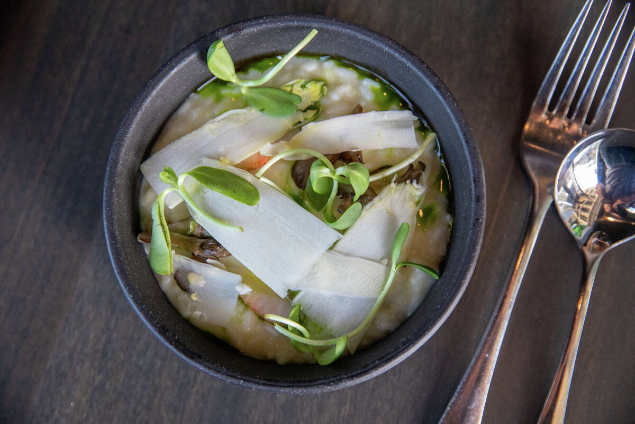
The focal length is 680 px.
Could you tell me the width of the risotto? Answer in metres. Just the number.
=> 0.125
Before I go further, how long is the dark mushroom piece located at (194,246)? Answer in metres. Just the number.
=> 0.038
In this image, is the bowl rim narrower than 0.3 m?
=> yes
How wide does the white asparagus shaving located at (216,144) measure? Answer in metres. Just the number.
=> 0.019
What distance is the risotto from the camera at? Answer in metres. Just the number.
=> 0.280
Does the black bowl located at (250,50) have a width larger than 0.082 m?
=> yes
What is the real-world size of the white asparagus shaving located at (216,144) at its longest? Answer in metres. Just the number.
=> 0.069
